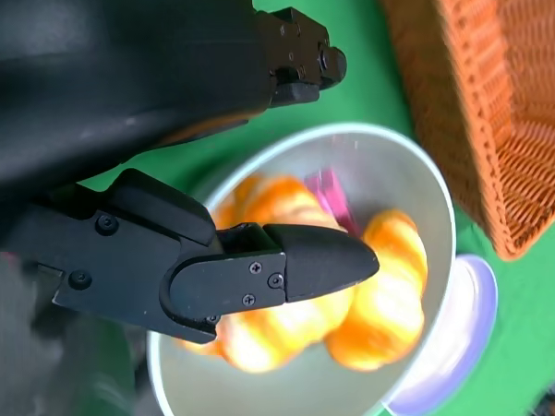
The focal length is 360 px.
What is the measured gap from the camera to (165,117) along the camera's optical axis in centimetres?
6.8

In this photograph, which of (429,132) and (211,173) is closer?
(211,173)

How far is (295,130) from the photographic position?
264 mm

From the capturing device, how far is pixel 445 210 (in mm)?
217

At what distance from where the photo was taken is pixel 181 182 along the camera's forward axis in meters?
0.23

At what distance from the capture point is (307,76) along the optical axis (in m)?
0.13

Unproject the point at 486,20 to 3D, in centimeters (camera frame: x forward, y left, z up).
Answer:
(31.8, -18.7, 16.8)

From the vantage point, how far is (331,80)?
0.14m

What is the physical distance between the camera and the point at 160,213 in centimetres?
9.0

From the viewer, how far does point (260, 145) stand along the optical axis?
0.26 meters

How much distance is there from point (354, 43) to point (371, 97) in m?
0.04

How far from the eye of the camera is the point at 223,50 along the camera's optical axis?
0.256ft

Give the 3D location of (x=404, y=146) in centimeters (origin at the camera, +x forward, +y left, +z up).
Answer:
(19.4, -6.8, 3.3)

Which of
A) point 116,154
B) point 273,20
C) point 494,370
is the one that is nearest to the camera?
point 116,154

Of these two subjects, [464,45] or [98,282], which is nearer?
[98,282]

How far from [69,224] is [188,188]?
0.16 meters

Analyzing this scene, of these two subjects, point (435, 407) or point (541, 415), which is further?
point (541, 415)

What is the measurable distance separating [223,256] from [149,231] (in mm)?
20

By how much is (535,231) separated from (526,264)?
0.21 metres

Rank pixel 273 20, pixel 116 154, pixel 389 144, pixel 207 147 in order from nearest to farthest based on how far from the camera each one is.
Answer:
pixel 116 154
pixel 273 20
pixel 389 144
pixel 207 147

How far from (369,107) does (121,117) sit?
0.853ft

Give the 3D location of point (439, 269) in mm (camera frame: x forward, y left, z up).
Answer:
(245, -111, -42)

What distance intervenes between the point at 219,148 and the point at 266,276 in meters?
0.16
